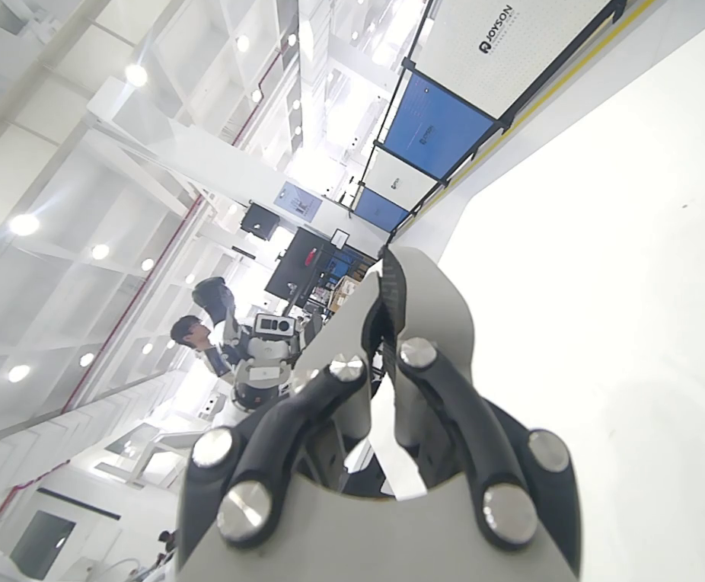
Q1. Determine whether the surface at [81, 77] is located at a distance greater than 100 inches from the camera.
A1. Yes

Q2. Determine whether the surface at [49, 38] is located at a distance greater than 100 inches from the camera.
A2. Yes

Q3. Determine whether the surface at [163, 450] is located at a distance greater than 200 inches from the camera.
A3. Yes

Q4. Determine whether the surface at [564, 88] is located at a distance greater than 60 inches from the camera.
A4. Yes

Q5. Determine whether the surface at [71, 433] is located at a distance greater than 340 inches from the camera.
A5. No

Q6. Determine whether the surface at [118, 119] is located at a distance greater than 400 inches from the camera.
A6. No

